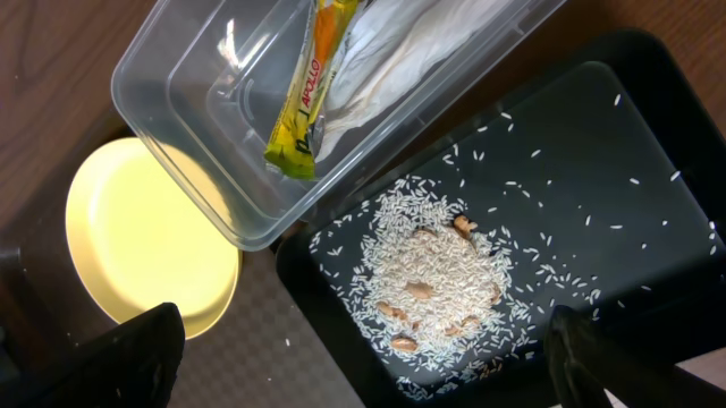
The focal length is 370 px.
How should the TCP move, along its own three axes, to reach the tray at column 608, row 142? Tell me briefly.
158 millimeters to the right, 9 millimeters up and 157 millimeters forward.

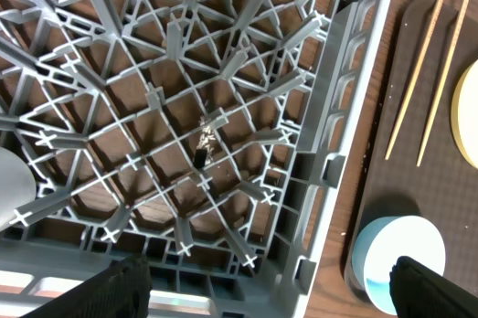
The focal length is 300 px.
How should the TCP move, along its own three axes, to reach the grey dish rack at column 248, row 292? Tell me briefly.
23 millimeters to the left, 169 millimeters down and 136 millimeters forward.

